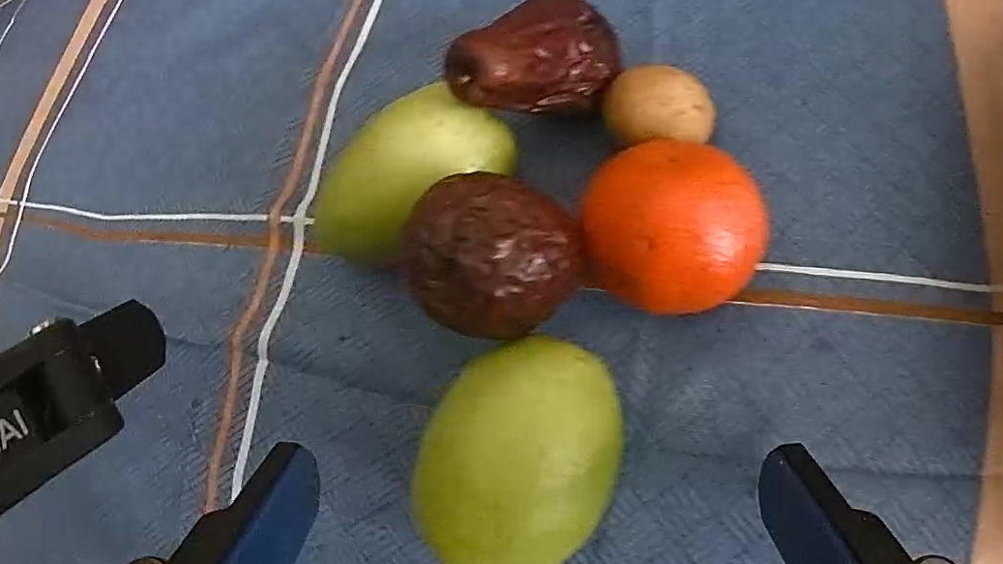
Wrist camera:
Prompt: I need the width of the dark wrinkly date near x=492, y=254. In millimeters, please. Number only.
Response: 32

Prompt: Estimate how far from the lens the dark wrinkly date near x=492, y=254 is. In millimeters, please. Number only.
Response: 102

